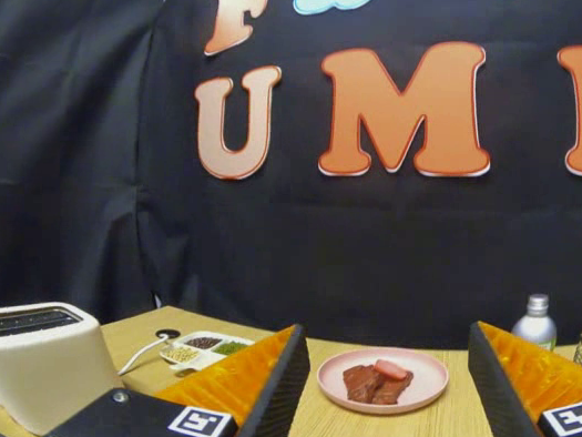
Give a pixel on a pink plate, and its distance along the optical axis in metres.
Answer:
(431,379), 0.483 metres

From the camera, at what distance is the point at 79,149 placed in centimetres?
106.2

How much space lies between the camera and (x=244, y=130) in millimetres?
958

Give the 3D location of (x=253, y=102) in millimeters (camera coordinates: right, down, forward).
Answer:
(-113, -347, 929)

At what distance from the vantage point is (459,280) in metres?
0.677

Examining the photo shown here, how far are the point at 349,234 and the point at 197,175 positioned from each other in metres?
0.523

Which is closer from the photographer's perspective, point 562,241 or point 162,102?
point 562,241

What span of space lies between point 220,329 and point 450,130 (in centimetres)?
70.8

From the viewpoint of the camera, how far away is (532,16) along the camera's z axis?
1.817ft

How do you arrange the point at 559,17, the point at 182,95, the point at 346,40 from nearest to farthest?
1. the point at 559,17
2. the point at 346,40
3. the point at 182,95

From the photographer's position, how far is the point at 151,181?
1188 mm

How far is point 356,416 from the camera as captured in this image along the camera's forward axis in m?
0.429

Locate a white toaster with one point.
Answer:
(37, 361)

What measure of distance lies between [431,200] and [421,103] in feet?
0.779

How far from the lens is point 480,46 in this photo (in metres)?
0.619

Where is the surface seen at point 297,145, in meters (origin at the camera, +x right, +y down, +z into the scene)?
(0.012, -0.198, 0.859)

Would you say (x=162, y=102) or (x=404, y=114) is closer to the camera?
(x=404, y=114)

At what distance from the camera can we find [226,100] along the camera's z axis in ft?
3.254

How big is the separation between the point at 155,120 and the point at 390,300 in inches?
39.12
